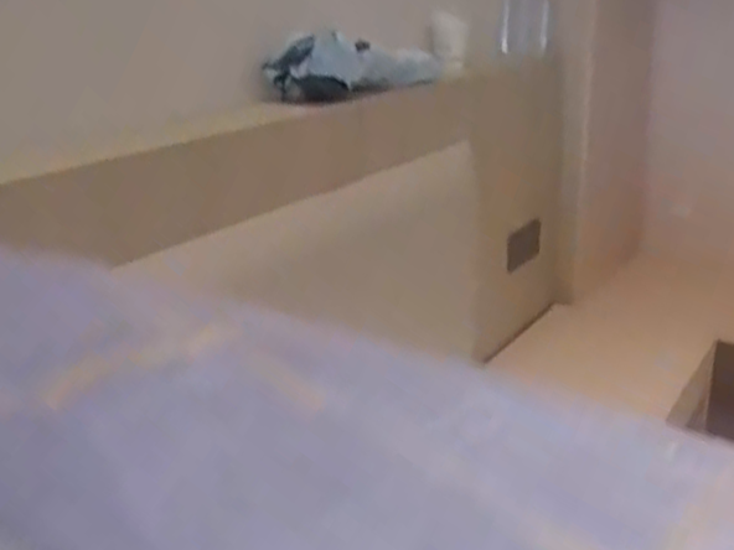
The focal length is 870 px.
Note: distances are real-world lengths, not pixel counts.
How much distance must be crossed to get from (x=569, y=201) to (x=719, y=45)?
52.5 centimetres

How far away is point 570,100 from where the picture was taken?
189.7 cm

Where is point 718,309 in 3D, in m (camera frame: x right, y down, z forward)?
(0.839, 0.082, 2.038)

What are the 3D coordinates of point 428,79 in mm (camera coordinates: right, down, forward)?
(100, -317, 1405)

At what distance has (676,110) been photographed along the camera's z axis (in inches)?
80.25

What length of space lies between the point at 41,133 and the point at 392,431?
70.0 cm

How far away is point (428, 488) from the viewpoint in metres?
0.237

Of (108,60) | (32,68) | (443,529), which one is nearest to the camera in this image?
(443,529)

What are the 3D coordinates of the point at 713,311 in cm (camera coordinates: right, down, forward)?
(82.7, 8.7, 203.8)

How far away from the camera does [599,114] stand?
6.406ft

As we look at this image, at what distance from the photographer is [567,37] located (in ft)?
5.991

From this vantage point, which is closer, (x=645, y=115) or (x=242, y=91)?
(x=242, y=91)

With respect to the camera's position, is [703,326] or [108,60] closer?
[108,60]

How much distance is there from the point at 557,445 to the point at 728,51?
1977mm

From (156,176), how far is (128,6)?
0.801 feet

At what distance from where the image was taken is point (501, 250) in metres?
1.773

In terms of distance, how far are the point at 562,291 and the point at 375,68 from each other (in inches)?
37.58

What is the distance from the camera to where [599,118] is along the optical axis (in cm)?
195.7

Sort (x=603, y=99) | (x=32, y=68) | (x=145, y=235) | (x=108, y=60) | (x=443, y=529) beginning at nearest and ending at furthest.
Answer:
(x=443, y=529) → (x=32, y=68) → (x=108, y=60) → (x=145, y=235) → (x=603, y=99)

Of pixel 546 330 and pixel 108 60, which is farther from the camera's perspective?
pixel 546 330

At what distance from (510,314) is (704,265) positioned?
21.56 inches

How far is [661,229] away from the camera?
81.91 inches

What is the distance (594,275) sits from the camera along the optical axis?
2.074 meters
